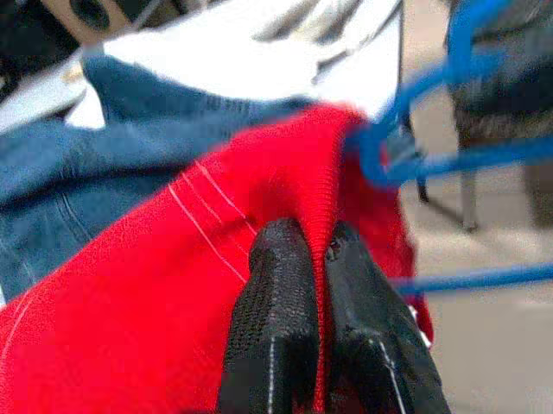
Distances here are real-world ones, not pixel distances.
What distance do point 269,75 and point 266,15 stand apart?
4.14 inches

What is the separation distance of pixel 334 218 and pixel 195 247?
0.06 m

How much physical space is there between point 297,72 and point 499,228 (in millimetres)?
799

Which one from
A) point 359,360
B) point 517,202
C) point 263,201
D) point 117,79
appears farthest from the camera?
point 517,202

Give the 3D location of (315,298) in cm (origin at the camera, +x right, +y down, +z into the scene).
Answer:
(0.7, 1.7, 6.5)

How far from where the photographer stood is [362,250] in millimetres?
72

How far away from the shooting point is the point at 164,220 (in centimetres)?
12.1

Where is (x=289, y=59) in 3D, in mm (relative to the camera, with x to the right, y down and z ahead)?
(10, -156, 372)

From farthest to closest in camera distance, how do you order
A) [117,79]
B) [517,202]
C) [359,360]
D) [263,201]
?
1. [517,202]
2. [117,79]
3. [263,201]
4. [359,360]

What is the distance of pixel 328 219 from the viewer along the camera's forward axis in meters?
0.08

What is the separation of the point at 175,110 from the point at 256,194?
0.771 ft

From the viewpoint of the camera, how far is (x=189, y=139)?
255 mm

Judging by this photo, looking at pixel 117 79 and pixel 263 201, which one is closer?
pixel 263 201

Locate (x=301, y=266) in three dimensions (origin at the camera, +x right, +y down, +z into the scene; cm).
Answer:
(0.4, 1.2, 6.9)

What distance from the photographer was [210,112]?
1.017 feet

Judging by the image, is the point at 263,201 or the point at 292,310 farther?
the point at 263,201

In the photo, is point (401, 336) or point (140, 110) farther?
point (140, 110)

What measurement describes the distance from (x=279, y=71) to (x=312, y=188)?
0.31m

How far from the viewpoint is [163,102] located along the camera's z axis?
314 mm

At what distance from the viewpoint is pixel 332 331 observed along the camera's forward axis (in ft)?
0.20

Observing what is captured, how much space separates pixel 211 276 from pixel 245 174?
0.117ft

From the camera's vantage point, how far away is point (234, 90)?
34.8cm

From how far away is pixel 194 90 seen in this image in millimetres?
325
